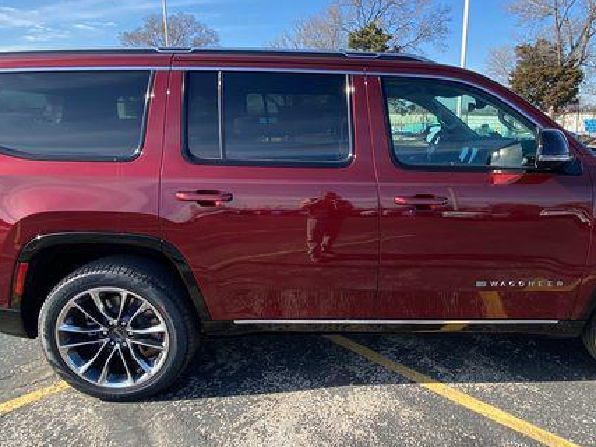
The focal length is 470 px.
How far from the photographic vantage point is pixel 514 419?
8.16ft

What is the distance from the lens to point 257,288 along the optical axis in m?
2.65

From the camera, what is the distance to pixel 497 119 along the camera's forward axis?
2640mm

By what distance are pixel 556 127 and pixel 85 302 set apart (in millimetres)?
2823

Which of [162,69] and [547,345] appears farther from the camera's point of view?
[547,345]

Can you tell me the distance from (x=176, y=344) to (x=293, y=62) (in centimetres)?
172

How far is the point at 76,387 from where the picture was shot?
9.49ft

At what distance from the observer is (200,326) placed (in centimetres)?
285

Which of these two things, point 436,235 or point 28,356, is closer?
point 436,235

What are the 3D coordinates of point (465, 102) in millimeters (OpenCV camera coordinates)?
(991, -714, 2668)

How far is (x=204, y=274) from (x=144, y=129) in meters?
0.84

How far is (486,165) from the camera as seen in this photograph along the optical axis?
2480 mm

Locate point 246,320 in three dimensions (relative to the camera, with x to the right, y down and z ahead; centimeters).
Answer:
(-29, 55, 273)

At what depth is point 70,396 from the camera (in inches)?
117

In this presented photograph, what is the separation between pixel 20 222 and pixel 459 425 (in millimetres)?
2554

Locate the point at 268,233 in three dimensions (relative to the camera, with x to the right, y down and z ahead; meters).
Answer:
(-0.15, 0.05, 2.52)

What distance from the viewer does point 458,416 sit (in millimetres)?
2544

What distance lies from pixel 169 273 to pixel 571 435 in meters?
2.34

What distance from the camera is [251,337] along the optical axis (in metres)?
3.63

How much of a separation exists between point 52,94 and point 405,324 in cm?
234
